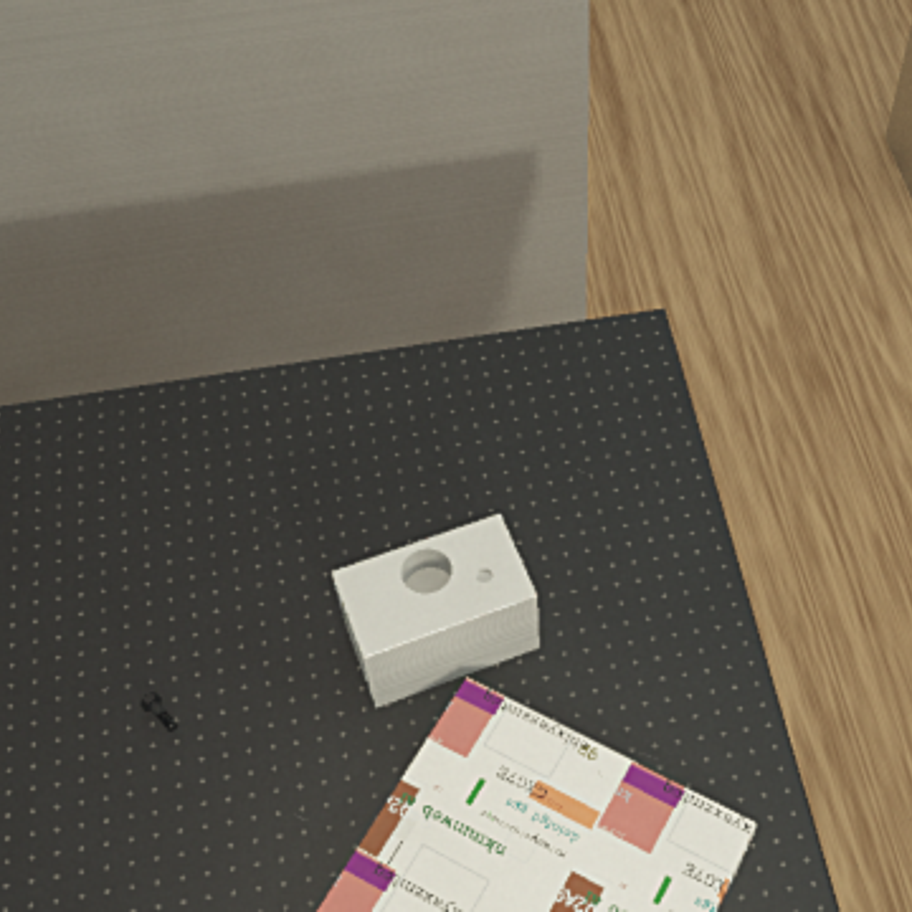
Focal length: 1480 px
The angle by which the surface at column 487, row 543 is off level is 0°.
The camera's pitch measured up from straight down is 34°.
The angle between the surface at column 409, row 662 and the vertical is 0°.
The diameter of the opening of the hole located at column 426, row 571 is 0.027 m.
